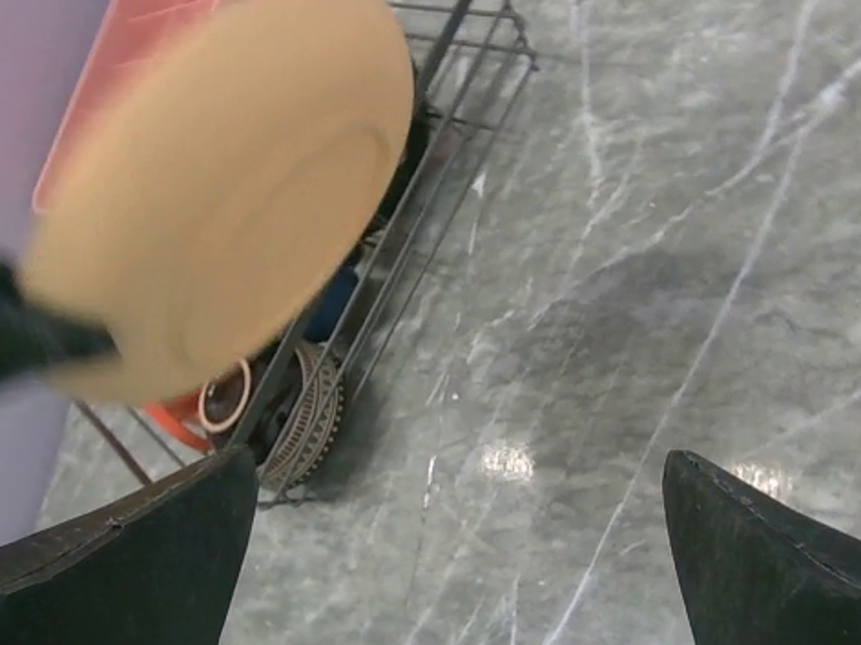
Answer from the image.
will need to grip the large tan-yellow plate at 214,199, how wide is it -> Something like 14.3cm.
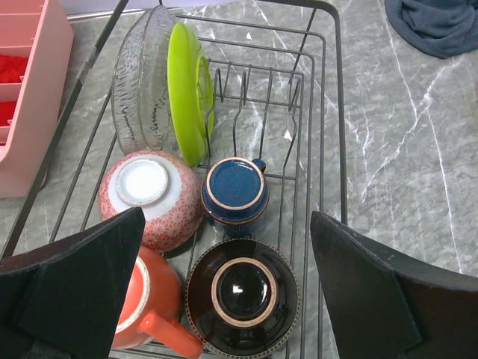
will need to grip the dark blue cup at 234,194, how wide is it -> Something like 6.0cm.
